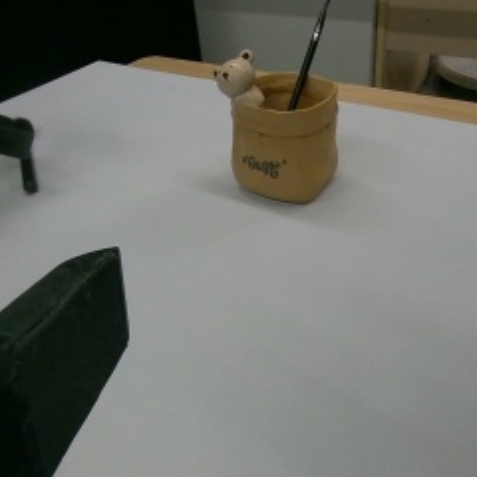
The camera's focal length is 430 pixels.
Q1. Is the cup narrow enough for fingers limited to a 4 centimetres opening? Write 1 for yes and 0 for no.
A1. 0

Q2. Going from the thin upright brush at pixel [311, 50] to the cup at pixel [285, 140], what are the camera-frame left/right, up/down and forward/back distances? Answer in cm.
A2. left 2.0, down 7.3, back 2.6

